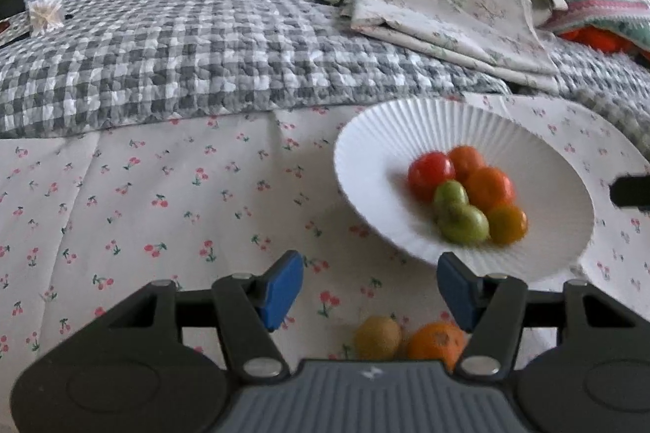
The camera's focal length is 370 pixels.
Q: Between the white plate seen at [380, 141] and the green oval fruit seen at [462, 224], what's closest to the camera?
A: The green oval fruit is nearer.
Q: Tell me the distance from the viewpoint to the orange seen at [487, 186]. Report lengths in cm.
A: That's 26.1 cm.
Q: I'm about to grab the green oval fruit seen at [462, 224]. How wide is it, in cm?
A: roughly 3.4 cm
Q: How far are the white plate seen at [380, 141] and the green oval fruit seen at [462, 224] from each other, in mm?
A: Estimated: 107 mm.
